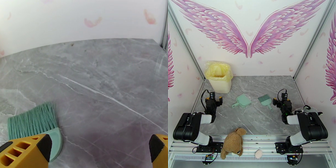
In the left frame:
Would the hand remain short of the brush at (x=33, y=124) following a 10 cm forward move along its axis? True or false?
false
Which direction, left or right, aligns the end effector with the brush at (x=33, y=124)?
The brush at (x=33, y=124)? left.
